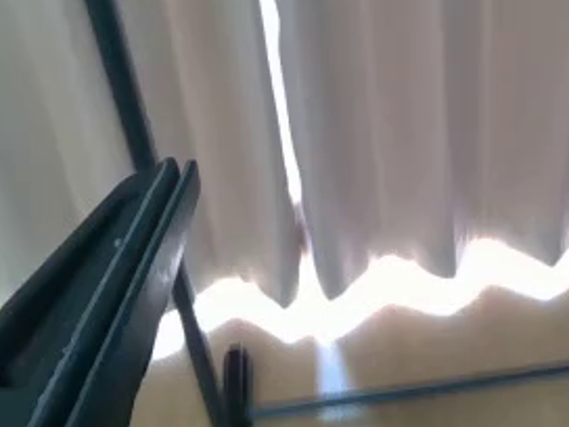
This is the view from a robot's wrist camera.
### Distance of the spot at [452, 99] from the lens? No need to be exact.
Roughly 85cm

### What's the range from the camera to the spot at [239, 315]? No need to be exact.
Roughly 107cm

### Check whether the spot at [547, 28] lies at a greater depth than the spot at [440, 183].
No

